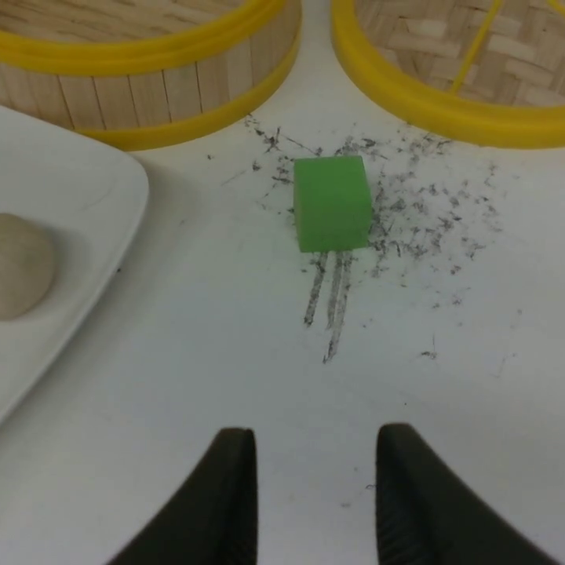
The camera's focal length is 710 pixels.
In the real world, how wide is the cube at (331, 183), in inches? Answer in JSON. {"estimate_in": 1.5}
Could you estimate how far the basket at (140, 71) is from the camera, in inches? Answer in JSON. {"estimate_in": 14.4}
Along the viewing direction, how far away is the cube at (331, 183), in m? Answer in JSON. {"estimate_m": 0.346}
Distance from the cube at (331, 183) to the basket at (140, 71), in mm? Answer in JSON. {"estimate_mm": 116}
